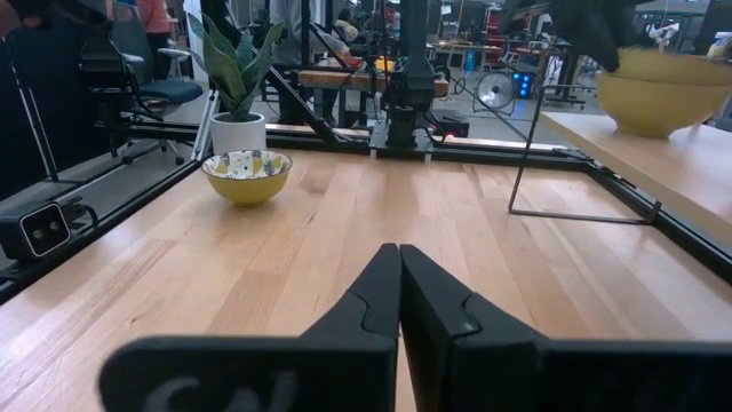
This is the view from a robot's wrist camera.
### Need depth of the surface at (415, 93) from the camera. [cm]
Approximately 69.2 centimeters

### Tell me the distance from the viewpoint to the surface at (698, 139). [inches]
Approximately 15.6 inches

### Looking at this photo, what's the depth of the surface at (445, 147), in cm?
Approximately 78.5 centimeters

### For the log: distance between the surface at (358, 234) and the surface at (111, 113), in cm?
Approximately 62.5 centimeters

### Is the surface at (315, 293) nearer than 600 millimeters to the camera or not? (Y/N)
Y

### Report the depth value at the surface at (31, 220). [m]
Approximately 0.386 meters

